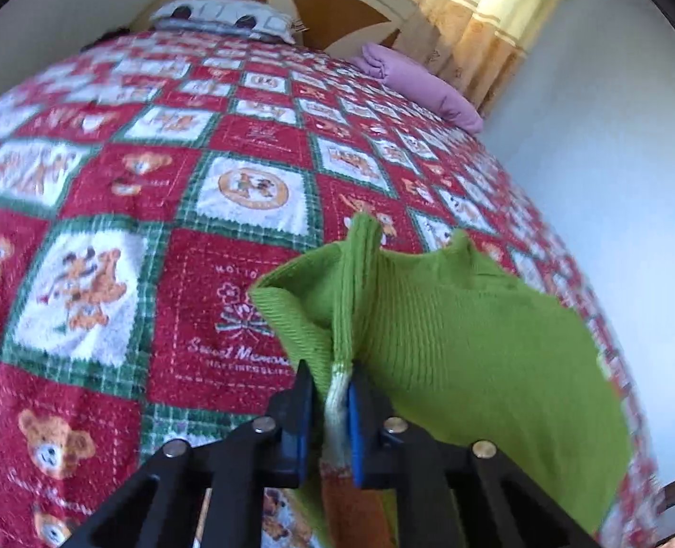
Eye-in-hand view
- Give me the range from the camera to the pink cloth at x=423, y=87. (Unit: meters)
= 0.934
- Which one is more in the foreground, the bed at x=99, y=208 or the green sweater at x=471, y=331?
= bed
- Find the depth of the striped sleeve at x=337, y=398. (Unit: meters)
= 0.097
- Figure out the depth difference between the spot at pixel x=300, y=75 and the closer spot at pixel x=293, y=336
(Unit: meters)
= 0.428
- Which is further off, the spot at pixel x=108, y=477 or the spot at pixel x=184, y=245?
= spot at pixel x=184, y=245
